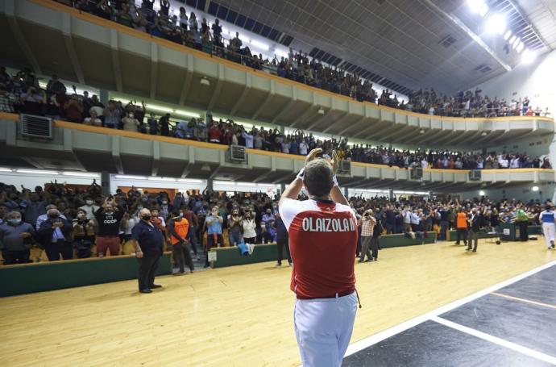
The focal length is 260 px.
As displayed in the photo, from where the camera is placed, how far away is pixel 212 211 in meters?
8.41

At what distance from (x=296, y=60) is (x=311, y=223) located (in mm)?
18012

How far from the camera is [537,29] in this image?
1998 centimetres

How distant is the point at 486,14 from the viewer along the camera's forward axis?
1756 cm

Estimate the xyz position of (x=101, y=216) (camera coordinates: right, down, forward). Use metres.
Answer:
(-4.43, 0.83, 6.45)

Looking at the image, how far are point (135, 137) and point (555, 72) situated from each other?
32825 mm

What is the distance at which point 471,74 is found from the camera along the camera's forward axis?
24766mm

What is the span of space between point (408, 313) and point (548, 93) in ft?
100

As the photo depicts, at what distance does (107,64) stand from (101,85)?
1.85 m

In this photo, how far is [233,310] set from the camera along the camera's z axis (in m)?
4.27

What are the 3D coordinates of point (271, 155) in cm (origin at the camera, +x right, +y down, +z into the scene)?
(-38, -155, 1415)

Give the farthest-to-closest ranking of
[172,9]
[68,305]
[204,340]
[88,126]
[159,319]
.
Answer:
[172,9]
[88,126]
[68,305]
[159,319]
[204,340]

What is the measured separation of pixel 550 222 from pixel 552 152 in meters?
19.0

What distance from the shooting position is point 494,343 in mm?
2908

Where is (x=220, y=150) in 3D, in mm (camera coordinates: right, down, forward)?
(-2835, -1626, 12672)

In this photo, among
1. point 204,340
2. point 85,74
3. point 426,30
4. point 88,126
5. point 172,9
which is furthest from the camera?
point 426,30

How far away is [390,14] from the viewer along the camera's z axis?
16484 millimetres

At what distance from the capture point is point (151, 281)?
5.66 m

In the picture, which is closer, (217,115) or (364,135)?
(217,115)

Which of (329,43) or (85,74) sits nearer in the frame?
(85,74)

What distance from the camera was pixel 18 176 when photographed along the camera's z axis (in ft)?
36.7

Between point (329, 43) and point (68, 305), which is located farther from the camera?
point (329, 43)

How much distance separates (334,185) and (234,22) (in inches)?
710
